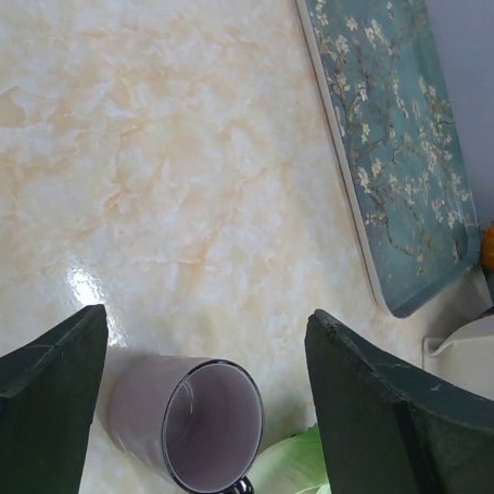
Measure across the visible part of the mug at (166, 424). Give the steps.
True size ~ 11.5 cm
Edge pixels: (108, 416), (260, 438)
Size in the image = sqrt((260 - 108)**2 + (438 - 416)**2) = 154 px
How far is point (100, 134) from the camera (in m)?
0.379
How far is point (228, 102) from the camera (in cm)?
46.7
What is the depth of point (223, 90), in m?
0.464
